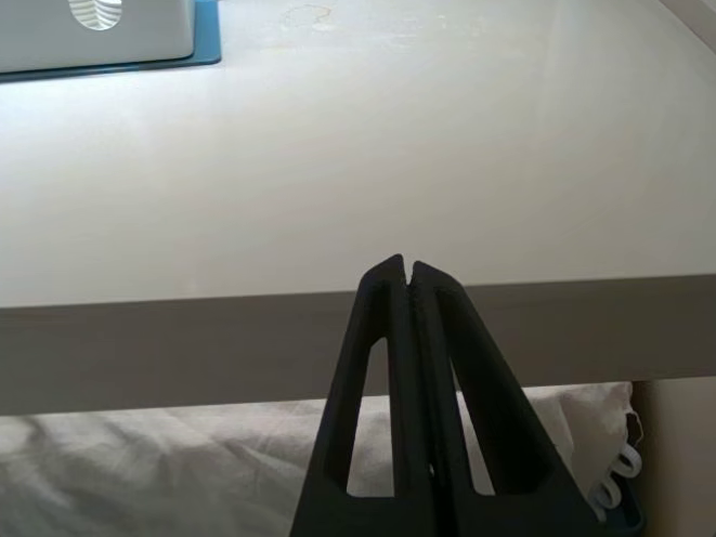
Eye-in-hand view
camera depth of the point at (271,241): 42.1 centimetres
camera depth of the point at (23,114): 53.6 centimetres
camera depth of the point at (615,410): 70.1 centimetres
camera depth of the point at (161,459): 68.4 centimetres
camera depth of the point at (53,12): 55.5 centimetres
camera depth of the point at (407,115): 53.5 centimetres
